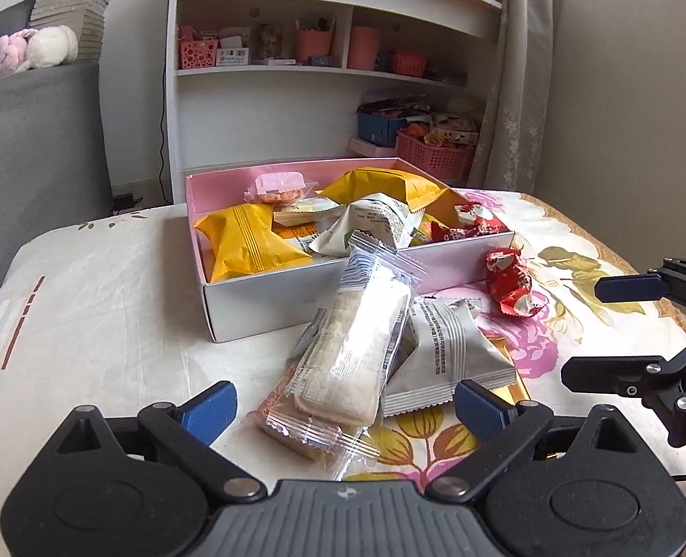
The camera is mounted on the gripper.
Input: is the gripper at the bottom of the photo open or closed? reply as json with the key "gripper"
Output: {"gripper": "open"}
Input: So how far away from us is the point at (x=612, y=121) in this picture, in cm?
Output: ~67.7 cm
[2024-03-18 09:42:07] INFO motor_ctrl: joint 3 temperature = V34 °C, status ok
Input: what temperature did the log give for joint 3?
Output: the log gave V34 °C for joint 3.
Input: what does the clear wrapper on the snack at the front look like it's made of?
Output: thin see-through plastic
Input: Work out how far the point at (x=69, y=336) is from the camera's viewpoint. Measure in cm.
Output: ~19.3 cm
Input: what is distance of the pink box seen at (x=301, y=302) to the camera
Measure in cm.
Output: ~22.3 cm
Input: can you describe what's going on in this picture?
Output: a robot gripper is reaching toward a bunch of wrapped snacks on a table with a flowery cover. some of the packets are in a shallow open box and others are lying in front of it. behind the table there's a white shelf with baskets and odds and ends, plus a curtain on the right.
